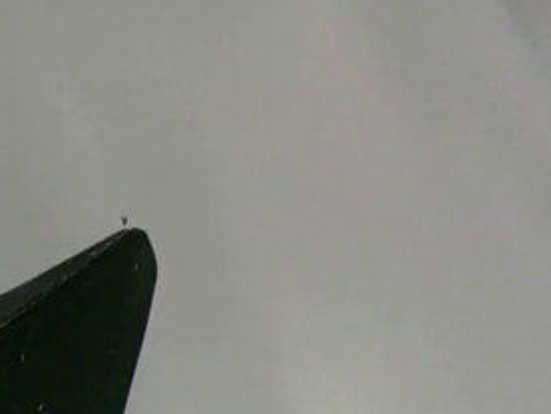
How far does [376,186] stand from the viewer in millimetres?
494

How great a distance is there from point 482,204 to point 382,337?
0.138 m

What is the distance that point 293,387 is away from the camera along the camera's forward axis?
0.416 meters

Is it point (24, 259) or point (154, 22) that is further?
point (154, 22)

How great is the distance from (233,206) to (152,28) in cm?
11.5

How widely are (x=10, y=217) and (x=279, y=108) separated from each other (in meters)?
0.171

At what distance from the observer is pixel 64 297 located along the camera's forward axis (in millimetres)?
115

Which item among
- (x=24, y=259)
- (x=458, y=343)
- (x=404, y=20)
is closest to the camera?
(x=24, y=259)

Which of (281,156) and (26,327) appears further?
(281,156)

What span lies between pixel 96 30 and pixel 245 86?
0.090 meters

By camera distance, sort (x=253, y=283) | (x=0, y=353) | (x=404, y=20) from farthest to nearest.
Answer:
1. (x=404, y=20)
2. (x=253, y=283)
3. (x=0, y=353)

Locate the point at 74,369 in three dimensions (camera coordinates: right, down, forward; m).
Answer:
(-0.028, 0.023, 0.119)

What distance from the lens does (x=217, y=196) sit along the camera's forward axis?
1.435 feet

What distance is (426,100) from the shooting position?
0.545 meters

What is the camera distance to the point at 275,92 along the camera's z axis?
48.3 cm

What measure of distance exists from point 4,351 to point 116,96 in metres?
0.345

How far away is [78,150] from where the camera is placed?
0.409m

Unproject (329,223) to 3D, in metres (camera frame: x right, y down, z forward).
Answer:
(0.033, 0.010, 0.465)

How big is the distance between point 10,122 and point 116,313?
289 millimetres

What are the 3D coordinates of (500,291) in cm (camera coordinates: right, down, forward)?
(15.0, 5.7, 50.9)

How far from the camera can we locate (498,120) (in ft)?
1.883

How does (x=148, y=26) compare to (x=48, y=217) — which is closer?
(x=48, y=217)

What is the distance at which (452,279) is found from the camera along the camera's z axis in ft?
1.620
